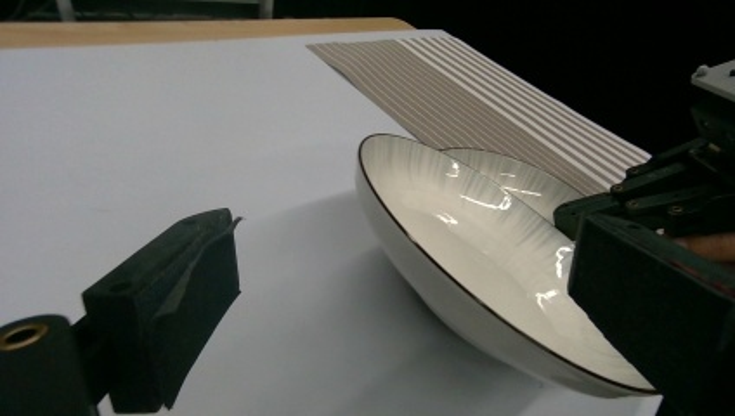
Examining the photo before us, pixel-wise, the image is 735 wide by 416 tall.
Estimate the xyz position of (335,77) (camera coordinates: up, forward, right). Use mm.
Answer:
(147, 420, -36)

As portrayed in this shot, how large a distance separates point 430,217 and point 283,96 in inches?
7.82

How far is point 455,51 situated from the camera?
22.69 inches

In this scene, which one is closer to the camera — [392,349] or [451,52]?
[392,349]

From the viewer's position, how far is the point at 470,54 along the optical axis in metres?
0.587

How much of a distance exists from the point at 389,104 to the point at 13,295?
13.13 inches

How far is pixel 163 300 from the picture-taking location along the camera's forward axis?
65mm

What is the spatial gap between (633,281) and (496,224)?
199 mm

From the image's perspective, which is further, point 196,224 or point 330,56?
point 330,56

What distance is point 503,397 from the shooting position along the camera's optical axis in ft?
0.672

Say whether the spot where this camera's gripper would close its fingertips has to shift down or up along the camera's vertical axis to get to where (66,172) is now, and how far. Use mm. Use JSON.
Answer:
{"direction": "up", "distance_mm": 30}

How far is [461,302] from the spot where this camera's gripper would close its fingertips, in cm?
4.5

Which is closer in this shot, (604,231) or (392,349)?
(604,231)

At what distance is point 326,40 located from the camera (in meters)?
0.483

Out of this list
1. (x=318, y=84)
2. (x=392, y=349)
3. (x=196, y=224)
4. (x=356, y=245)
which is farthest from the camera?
(x=318, y=84)

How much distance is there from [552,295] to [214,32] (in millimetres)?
452

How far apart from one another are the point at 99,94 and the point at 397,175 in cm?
25.0

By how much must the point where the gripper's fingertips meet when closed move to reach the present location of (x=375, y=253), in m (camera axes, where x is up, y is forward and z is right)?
(-0.023, 0.141, -0.005)

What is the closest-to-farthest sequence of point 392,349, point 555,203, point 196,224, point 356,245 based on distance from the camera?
point 196,224 → point 392,349 → point 356,245 → point 555,203

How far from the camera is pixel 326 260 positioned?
24.0 cm

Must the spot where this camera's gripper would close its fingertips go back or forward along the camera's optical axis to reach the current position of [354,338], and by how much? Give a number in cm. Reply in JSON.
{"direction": "forward", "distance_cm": 9.4}

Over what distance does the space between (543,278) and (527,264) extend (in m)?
0.014

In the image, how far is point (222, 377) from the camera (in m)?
0.177

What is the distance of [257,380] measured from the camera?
0.179 metres

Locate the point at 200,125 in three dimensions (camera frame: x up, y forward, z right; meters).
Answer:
(0.067, 0.304, -0.136)

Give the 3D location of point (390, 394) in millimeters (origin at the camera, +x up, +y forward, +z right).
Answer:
(-95, 191, 12)

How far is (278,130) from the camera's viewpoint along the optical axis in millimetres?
324
